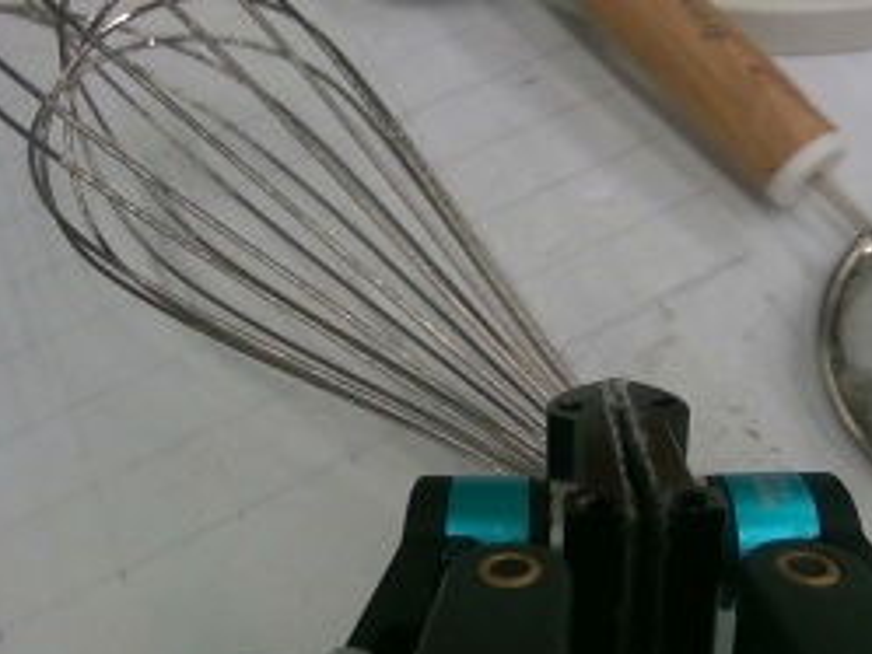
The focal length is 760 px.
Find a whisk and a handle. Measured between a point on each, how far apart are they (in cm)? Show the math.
Whisk: pixel (236, 183), depth ≈ 18.3 cm
Handle: pixel (716, 75), depth ≈ 15.8 cm
Gap across the image ≈ 11.0 cm
Depth gap = 18.3 - 15.8 = 2.5 cm
Straight-line distance = sqrt(gap across the image^2 + depth gap^2) = sqrt(11.0^2 + 2.5^2) = 11.3 cm
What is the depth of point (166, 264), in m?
0.173
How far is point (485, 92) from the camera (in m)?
0.191
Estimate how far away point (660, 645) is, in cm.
7.8
